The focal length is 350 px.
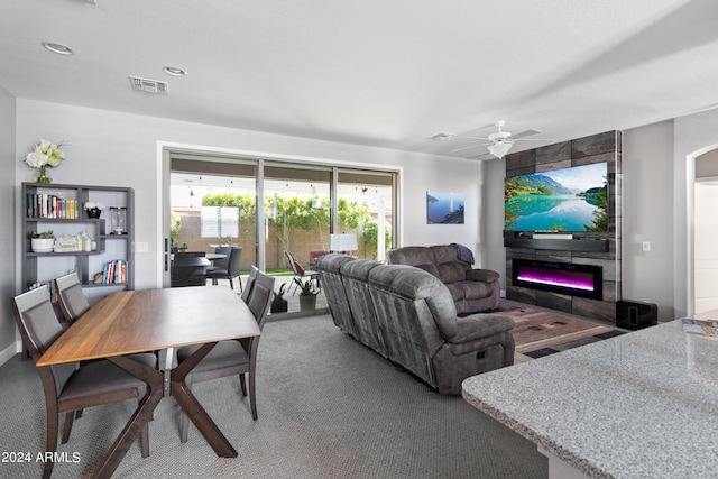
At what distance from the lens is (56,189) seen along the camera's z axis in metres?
3.84

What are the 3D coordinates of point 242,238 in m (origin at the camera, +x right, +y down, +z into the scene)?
(-1.66, -0.02, 5.00)

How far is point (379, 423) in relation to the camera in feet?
7.79

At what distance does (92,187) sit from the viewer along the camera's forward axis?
149 inches

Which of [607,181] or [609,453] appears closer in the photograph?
[609,453]

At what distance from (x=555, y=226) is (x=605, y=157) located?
118cm

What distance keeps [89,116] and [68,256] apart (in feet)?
5.21

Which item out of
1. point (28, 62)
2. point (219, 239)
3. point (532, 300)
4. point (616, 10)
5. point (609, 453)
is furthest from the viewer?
point (532, 300)

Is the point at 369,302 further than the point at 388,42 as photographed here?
Yes

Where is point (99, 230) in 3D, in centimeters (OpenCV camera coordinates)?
(-286, -10, 386)

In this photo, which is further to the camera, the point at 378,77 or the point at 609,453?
the point at 378,77

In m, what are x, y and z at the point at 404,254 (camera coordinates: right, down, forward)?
(0.72, 0.23, 5.57)

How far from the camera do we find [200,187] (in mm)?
4734

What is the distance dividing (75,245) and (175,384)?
2.63 metres

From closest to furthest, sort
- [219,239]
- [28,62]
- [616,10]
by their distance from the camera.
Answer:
1. [616,10]
2. [28,62]
3. [219,239]

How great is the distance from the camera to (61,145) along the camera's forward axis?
151 inches

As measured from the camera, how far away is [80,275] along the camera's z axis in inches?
150

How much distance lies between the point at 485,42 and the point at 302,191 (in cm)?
346

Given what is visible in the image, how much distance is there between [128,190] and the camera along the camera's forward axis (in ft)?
13.1

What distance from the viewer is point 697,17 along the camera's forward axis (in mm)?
2291

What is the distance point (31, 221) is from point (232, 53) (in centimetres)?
286

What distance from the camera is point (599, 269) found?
5102mm

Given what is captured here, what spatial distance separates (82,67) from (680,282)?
268 inches
